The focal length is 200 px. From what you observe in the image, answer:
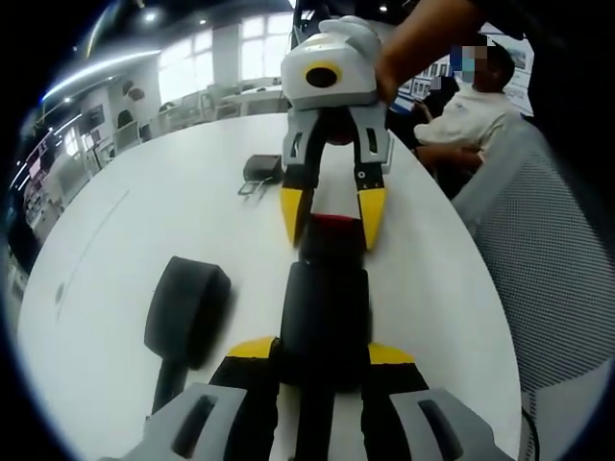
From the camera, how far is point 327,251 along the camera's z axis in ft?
0.477

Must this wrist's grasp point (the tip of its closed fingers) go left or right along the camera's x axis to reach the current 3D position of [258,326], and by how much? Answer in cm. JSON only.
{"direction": "left", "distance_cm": 4.4}

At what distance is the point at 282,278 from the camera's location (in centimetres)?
15.9

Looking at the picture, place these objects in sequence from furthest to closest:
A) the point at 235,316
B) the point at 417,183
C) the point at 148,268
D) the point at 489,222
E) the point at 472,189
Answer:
the point at 417,183 > the point at 472,189 > the point at 489,222 > the point at 148,268 > the point at 235,316

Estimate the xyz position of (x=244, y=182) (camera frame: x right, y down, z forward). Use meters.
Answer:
(-0.096, -0.085, 0.253)

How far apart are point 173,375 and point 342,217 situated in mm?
178

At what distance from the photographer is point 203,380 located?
0.328ft

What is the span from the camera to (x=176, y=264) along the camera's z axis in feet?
0.420

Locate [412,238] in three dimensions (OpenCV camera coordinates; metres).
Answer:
(0.099, -0.007, 0.192)

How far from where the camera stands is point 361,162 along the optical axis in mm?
151

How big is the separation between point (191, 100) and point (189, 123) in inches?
19.24

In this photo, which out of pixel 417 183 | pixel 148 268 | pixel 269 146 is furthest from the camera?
pixel 269 146

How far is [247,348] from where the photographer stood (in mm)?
89

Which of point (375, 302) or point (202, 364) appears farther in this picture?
point (375, 302)

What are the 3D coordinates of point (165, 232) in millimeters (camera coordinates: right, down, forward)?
(-176, -15, 190)

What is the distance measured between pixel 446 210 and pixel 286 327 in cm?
24.5

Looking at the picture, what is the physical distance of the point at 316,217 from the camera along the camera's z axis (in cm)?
16.3

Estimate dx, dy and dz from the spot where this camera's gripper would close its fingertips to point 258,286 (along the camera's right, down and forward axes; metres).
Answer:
(-0.049, -0.026, 0.037)

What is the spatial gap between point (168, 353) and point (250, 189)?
204 mm

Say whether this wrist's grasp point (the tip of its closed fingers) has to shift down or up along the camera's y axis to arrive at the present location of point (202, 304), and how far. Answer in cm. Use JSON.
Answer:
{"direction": "up", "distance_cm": 2.0}

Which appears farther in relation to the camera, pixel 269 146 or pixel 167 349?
pixel 269 146

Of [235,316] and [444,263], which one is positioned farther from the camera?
[444,263]

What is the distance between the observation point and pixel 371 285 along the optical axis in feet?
0.511

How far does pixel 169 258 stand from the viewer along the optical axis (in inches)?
6.56

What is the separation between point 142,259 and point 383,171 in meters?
0.259

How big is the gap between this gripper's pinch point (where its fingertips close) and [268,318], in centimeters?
4.3

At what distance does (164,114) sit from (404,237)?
440.7cm
